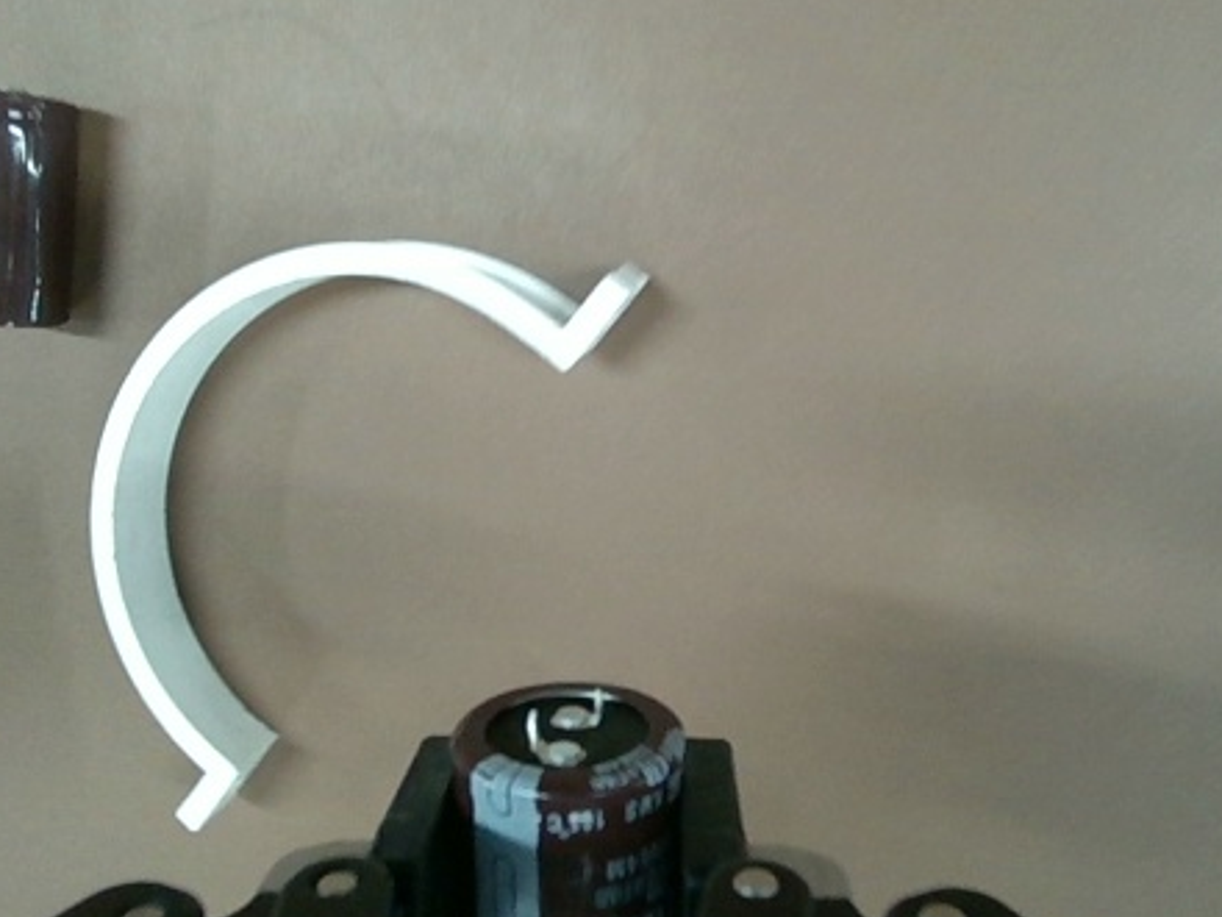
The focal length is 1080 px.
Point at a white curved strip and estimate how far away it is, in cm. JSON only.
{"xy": [181, 690], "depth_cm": 30.3}
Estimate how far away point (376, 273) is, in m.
0.269
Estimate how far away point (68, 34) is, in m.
0.296
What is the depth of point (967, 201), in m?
0.266
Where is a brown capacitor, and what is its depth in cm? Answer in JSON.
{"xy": [9, 251], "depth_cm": 28.5}
